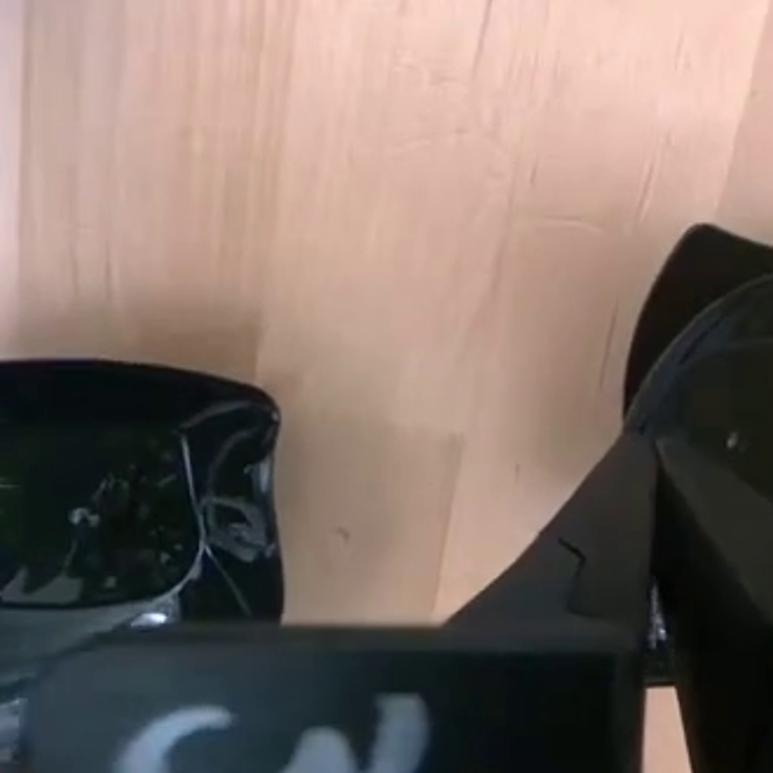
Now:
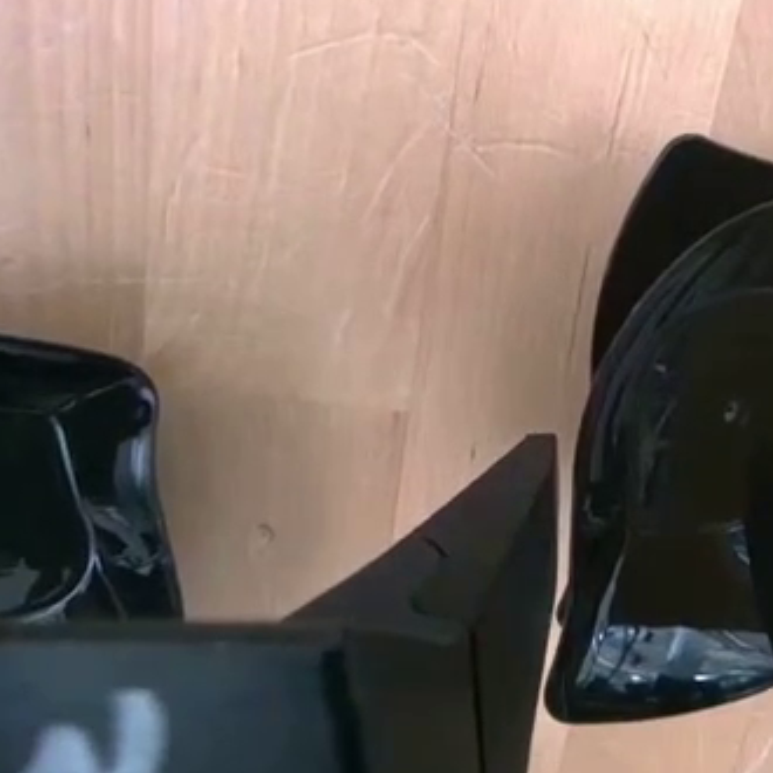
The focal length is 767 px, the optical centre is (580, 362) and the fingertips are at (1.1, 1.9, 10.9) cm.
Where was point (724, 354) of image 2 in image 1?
[727, 395]
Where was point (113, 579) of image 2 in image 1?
[233, 564]
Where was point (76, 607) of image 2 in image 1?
[189, 591]
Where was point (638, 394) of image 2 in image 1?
[656, 424]
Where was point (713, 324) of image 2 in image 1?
[719, 368]
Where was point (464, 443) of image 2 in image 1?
[510, 461]
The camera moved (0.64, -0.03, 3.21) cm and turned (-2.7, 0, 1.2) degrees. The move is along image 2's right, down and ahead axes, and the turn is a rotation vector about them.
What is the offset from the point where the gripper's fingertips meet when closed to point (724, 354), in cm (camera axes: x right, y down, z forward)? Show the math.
In image 1: (727, 395)
Lens distortion: small
Without the rotation = (727, 395) rotated by (2.7, 0, -1.2) degrees = (727, 356)
Disparity in x = 727 - 724 = 3 px, too small to triangulate
Estimated depth ≈ 12.0 cm
Right of the camera = (x - centre x) × depth / focal length = (724 - 580) × 12.0 / 767 = 2.3 cm
Down from the camera = (y - centre y) × depth / focal length = (354 - 362) × 12.0 / 767 = -0.1 cm
Offset = (right, down, depth) - fingertips = (2.3, -0.1, 12.0) - (1.1, 1.9, 10.9) = (1.2, -2.0, 1.1) cm
Is that point where the fingertips would close? no
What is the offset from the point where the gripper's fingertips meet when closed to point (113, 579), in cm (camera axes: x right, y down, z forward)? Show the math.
In image 1: (233, 564)
Lens distortion: small
Without the rotation = (233, 564) rotated by (2.7, 0, -1.2) degrees = (241, 533)
Disparity in x = 241 - 113 = 128 px
Pixels from centre = 241 - 580 = -339 px
Depth = (focal length × move right - pixels from centre × move ahead) / disparity = (767 × 0.64 - (-339) × 3.21) / 128 = (490.88 - (-1088.19)) / 128 = 1579.07 / 128 = 12.3 cm
Right of the camera = (x - centre x) × depth / focal length = (113 - 580) × 12.3 / 767 = -7.5 cm
Down from the camera = (y - centre y) × depth / focal length = (579 - 362) × 12.3 / 767 = 3.5 cm
Offset = (right, down, depth) - fingertips = (-7.5, 3.5, 12.3) - (1.1, 1.9, 10.9) = (-8.6, 1.6, 1.4) cm
Is that point where the fingertips would close? no
